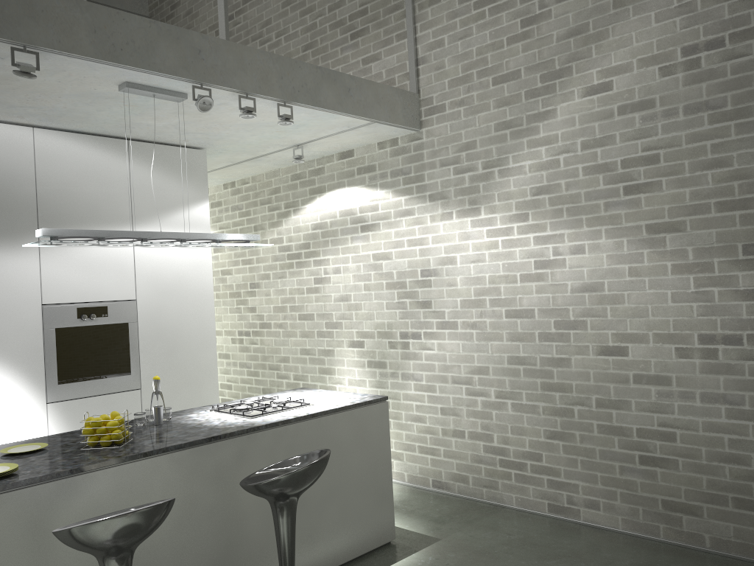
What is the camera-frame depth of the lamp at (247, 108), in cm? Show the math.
Edges: (245, 93), (245, 119)
Actual size parallel to the image plane ≈ 16.1 cm
Size in the image = 119 - 93 = 26 px
Focal length ≈ 650 px
Depth = focal length × actual size / size in the image = 650 × 16.1 / 26 = 402.5 cm
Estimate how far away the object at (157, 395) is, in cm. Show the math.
Edges: (157, 375), (157, 425)
Actual size parallel to the image plane ≈ 29.2 cm
Size in the image = 425 - 375 = 50 px
Depth = focal length × actual size / size in the image = 650 × 29.2 / 50 = 379.6 cm
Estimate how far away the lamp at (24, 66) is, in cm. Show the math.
Edges: (25, 46), (25, 78)
Actual size parallel to the image plane ≈ 15.7 cm
Size in the image = 78 - 46 = 32 px
Depth = focal length × actual size / size in the image = 650 × 15.7 / 32 = 318.9 cm
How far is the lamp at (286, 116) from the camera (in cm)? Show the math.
Edges: (284, 102), (284, 125)
Actual size parallel to the image plane ≈ 15.5 cm
Size in the image = 125 - 102 = 23 px
Depth = focal length × actual size / size in the image = 650 × 15.5 / 23 = 438.0 cm
